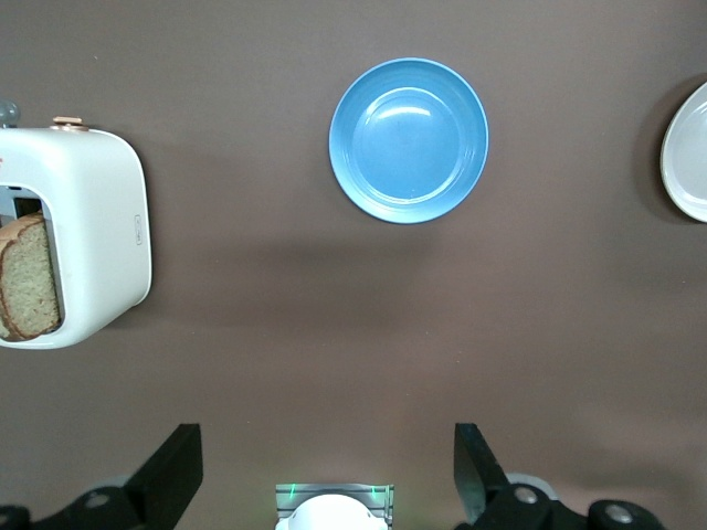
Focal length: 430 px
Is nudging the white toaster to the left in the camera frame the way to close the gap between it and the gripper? no
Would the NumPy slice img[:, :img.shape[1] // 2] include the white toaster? yes
